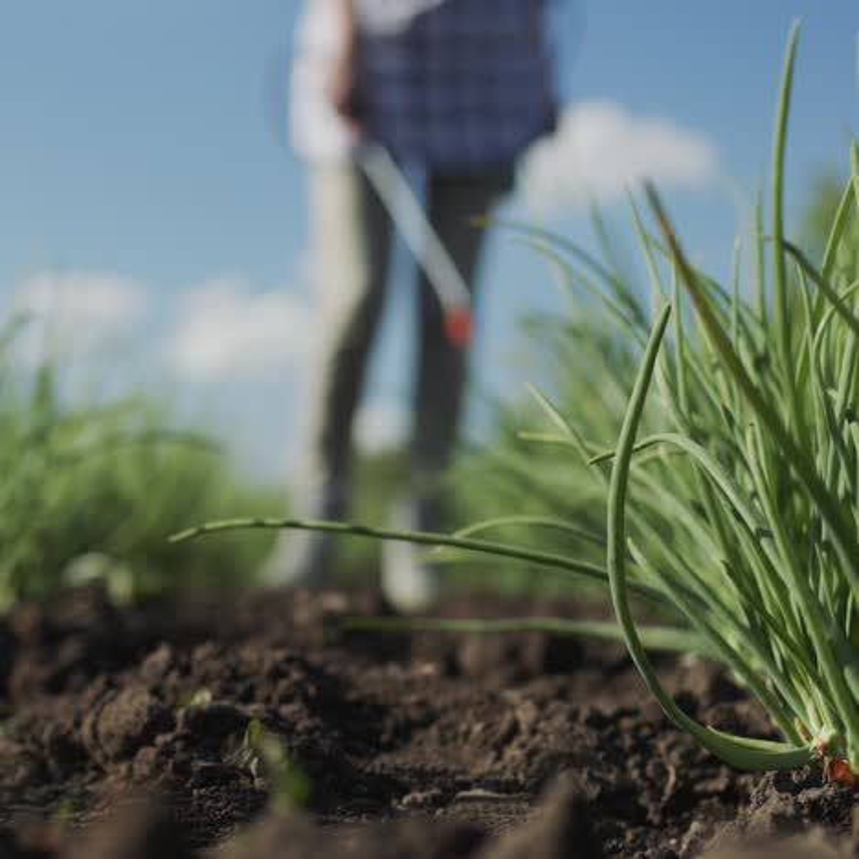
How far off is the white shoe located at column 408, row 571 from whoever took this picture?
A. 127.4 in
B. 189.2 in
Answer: A
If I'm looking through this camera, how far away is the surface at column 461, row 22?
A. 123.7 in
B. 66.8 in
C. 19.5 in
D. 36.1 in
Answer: A
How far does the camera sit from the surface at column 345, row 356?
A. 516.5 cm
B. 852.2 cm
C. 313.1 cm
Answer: C
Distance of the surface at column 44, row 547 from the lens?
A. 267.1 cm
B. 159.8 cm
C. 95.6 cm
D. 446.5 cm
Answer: A
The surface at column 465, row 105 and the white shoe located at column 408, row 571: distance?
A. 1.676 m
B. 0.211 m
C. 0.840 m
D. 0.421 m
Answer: C
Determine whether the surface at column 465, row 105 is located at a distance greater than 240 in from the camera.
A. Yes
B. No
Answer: B
